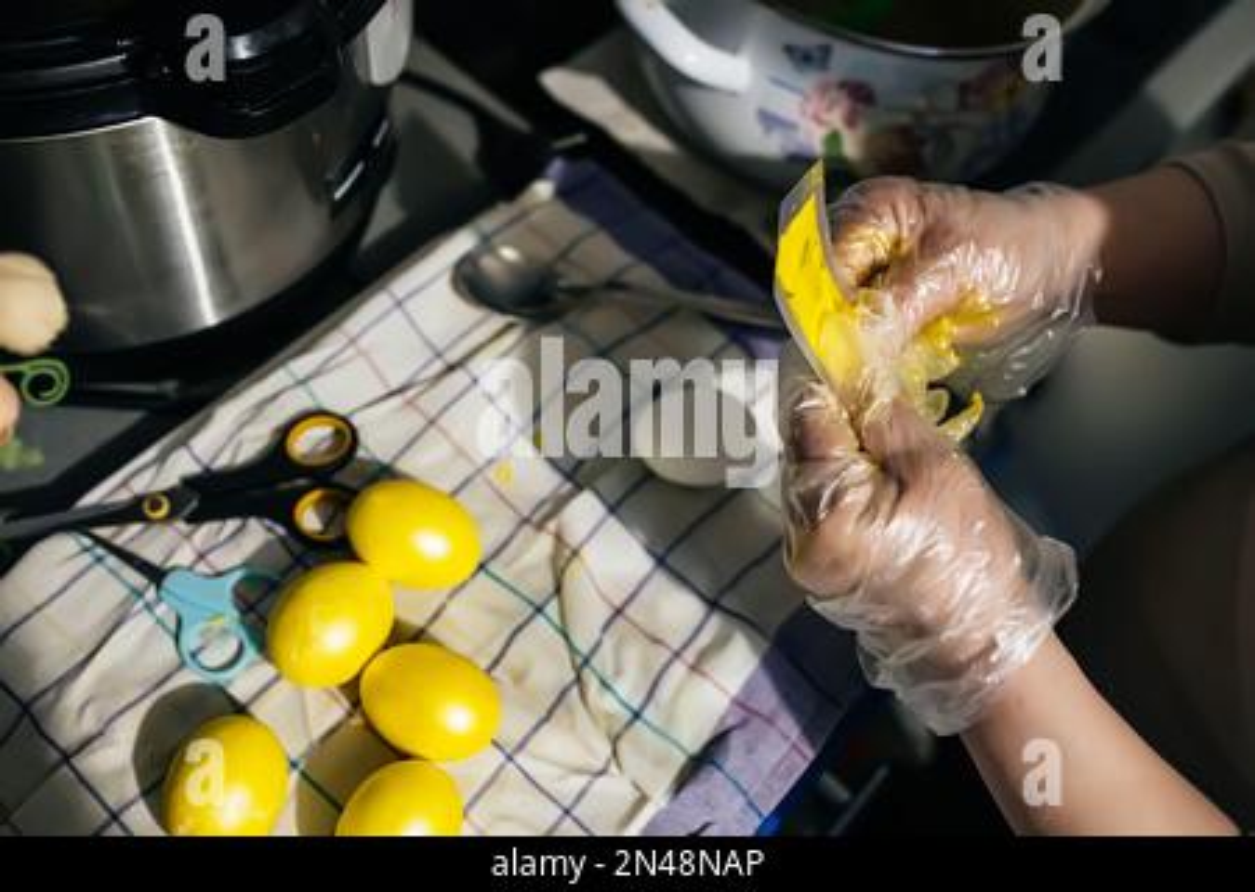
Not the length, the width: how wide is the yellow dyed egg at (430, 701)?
approx. 0.044 metres
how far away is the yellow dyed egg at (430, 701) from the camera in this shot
approx. 0.740 metres
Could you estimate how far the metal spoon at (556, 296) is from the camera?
approx. 0.879 metres
